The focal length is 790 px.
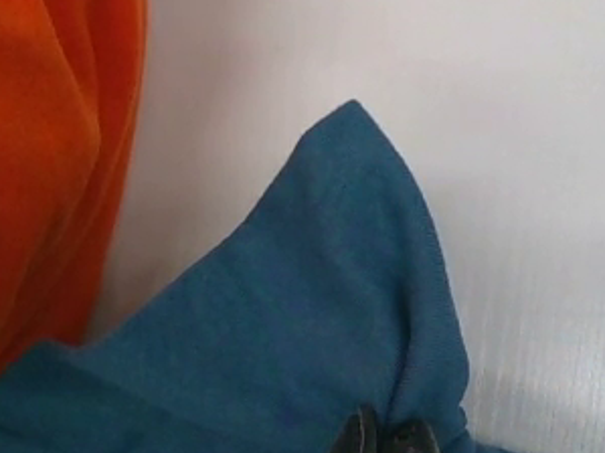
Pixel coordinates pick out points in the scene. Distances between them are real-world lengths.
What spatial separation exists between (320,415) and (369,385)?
13 mm

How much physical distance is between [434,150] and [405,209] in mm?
56

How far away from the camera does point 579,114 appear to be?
203 mm

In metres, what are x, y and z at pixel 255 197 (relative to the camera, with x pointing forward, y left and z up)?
(0.214, 0.012, 0.007)

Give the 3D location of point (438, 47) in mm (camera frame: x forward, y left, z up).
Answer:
(212, -36, 47)

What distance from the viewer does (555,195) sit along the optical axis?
7.92 inches

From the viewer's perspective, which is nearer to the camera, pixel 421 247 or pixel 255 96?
pixel 421 247

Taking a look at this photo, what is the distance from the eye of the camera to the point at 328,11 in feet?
0.718

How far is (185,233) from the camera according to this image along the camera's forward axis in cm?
21.6

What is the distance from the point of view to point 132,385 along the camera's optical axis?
0.176m

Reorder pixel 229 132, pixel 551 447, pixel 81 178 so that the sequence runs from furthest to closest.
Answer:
pixel 229 132 > pixel 551 447 > pixel 81 178

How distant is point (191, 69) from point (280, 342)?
0.302 ft

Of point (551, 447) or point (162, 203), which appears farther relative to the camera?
point (162, 203)

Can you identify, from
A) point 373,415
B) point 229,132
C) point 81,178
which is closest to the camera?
point 373,415

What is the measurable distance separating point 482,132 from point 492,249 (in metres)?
0.031

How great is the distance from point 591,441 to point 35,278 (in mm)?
136

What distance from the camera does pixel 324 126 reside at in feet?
0.528

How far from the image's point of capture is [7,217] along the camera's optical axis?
15.1cm

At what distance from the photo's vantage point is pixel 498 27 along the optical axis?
0.691 ft

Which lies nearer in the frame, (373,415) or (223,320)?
(373,415)

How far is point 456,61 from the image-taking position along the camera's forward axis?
0.693 ft

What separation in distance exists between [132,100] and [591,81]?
113 mm

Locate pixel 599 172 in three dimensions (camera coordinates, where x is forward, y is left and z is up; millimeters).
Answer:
(200, -77, 14)
